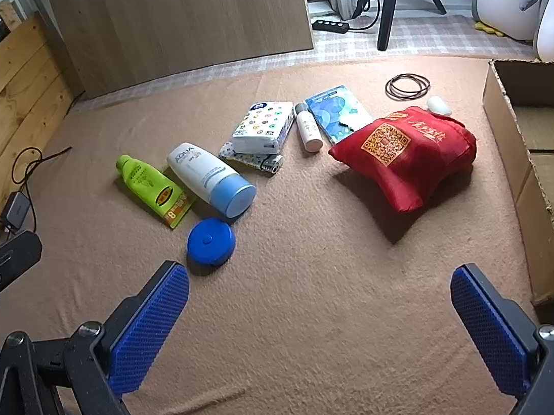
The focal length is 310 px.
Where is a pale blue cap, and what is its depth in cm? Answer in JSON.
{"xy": [233, 195], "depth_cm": 29.5}
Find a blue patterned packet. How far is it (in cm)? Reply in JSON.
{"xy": [335, 112], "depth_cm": 37.0}
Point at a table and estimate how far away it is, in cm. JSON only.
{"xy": [316, 329], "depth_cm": 23.3}
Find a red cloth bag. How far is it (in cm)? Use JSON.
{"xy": [405, 155], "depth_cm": 26.9}
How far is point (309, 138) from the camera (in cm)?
33.4
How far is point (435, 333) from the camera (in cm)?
21.1
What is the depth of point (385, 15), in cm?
42.9
